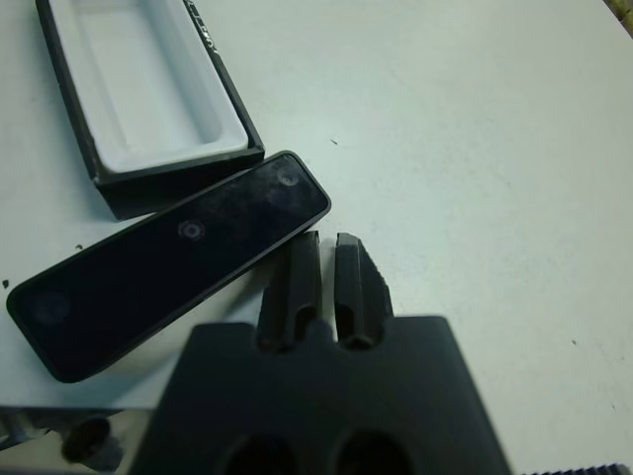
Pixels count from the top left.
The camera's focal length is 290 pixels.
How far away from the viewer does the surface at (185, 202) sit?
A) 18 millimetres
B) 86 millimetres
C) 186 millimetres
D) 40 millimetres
B)

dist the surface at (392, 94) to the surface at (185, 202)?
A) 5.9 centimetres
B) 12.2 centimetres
B)

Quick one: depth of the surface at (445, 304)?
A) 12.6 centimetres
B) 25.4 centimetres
A)

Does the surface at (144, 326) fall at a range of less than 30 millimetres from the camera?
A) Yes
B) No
B)

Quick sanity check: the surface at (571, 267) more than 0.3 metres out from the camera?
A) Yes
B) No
B)

